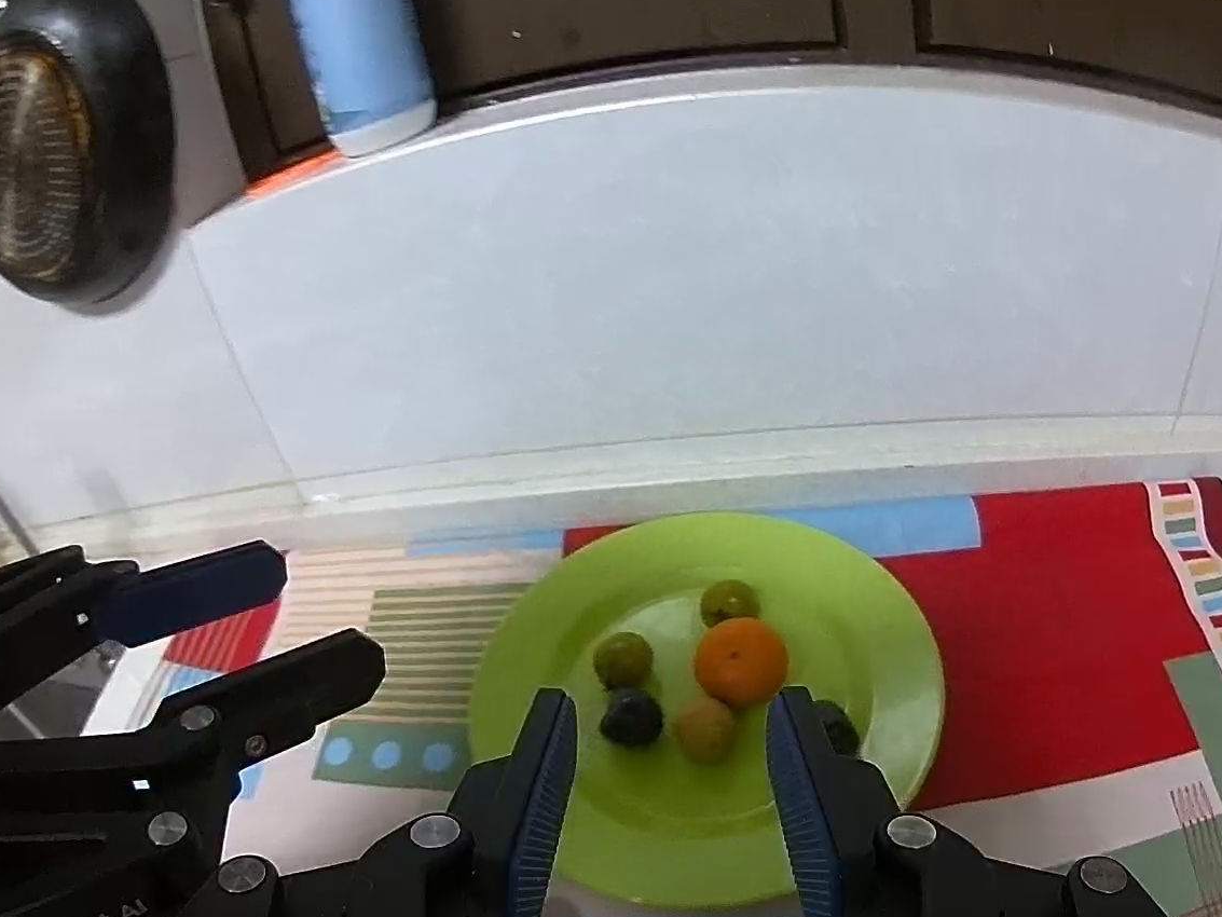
Operator: In this image, is the orange fruit at column 742, row 654 narrower than 0.87 inches? Return a boolean.
Robot: False
Operator: Along the viewing direction, how far away is the orange fruit at column 742, row 654 (inches)?
Robot: 11.1 inches.
